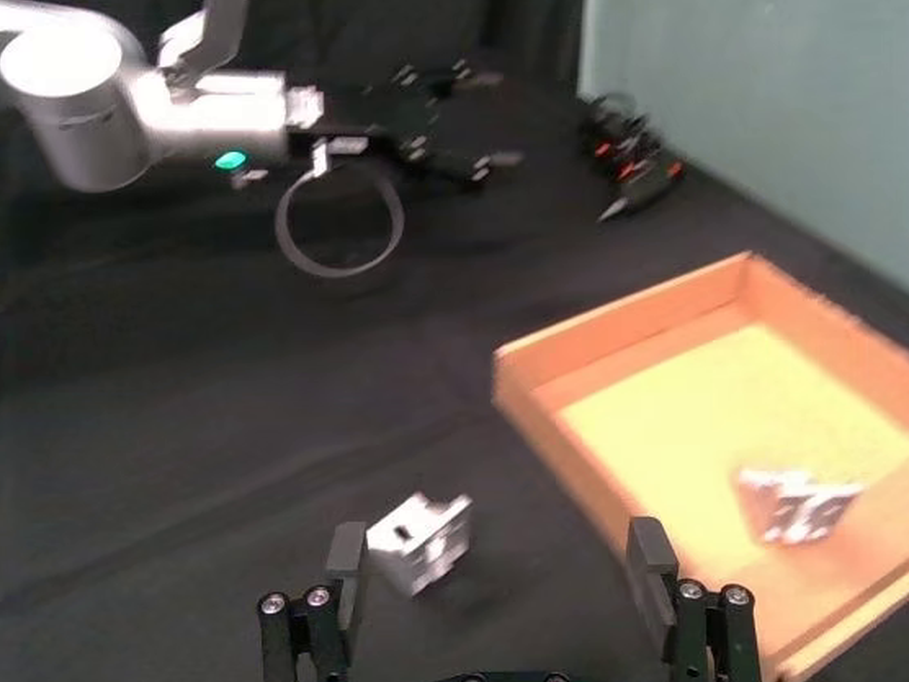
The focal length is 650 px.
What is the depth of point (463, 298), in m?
0.456
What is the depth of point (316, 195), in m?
0.556
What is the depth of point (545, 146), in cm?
64.2
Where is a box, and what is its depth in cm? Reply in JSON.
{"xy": [725, 370], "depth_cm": 40.6}
